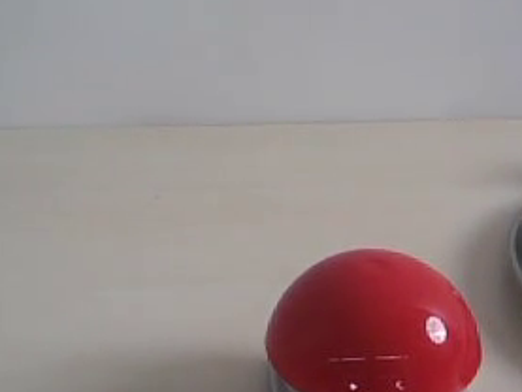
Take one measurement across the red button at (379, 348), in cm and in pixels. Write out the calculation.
Real span ≈ 8.2 cm
Edge pixels: (278, 302), (470, 390)
Span in the image = √((470 − 278)² + (390 − 302)²) = 211 px
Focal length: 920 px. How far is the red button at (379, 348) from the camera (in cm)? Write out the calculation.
Depth = focal length × real span / span in the image = 920 × 8.2 / 211 = 35.8 cm
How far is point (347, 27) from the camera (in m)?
0.656
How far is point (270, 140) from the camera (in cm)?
66.9
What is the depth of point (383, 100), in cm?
68.9
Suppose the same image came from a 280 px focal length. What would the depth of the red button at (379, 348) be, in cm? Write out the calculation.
Depth = focal length × real span / span in the image = 280 × 8.2 / 211 = 10.9 cm
